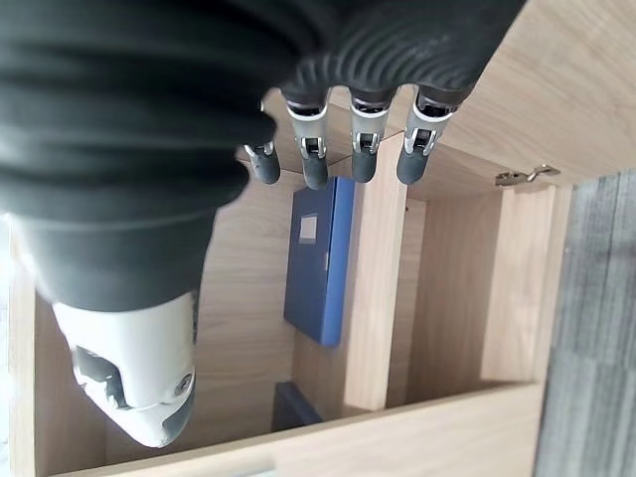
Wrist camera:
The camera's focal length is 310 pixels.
Between point column 393, row 452 and point column 43, row 351, the one more in the foreground is point column 43, row 351.
Point column 590, row 138 has a depth from the camera of 43 cm.
Along the camera's viewing axis, point column 160, row 90 is 4 cm out.
Point column 549, row 442 and point column 322, row 266 sit about 61 cm from each other.
Relative to the camera, point column 322, row 266 sits at a depth of 56 cm.
The 3D distance between point column 590, row 138 and point column 160, row 90 comes to 58 cm.
